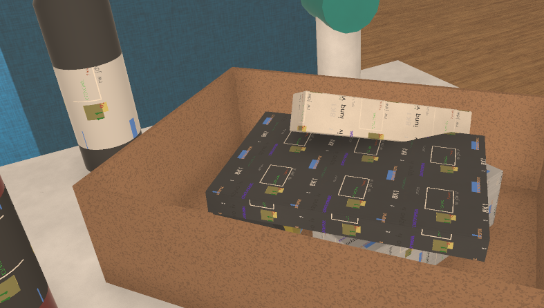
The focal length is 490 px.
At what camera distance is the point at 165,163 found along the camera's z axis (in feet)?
1.84

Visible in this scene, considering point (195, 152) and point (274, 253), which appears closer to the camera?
point (274, 253)

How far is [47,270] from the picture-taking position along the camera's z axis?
1.741 ft

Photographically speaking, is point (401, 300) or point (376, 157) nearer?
point (401, 300)

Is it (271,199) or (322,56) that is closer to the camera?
(271,199)

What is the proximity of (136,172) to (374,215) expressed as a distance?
0.26 m

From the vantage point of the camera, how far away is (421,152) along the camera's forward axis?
471 millimetres

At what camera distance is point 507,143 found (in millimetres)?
560

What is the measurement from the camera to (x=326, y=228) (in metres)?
0.41

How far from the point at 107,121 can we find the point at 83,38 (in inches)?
4.43

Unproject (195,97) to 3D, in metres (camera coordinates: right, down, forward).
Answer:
(-0.092, -0.069, 0.596)

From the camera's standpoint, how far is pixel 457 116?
50.1 cm

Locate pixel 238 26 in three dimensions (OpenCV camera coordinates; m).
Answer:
(-0.073, -0.279, 1.077)

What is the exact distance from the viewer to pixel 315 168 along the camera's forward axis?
1.498 ft

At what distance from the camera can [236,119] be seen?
697mm

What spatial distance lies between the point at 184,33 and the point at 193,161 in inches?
19.75

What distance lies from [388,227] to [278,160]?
13.0 cm

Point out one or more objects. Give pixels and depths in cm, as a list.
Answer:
- book (361, 187): 42.7 cm
- box (372, 117): 48.0 cm
